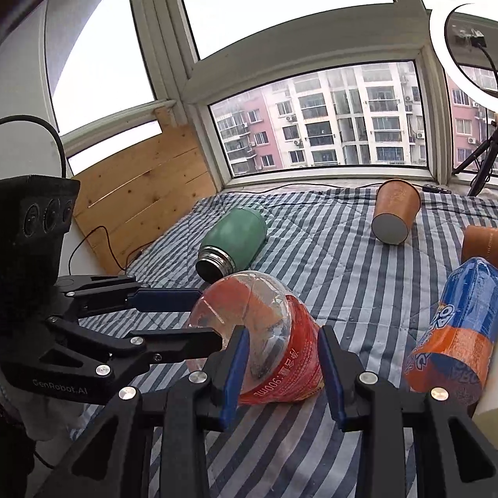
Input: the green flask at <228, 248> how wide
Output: 7.5 cm
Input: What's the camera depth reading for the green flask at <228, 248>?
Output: 31.5 cm
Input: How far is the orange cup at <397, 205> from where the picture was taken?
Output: 29.0 cm
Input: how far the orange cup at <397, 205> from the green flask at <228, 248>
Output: 23.5 cm
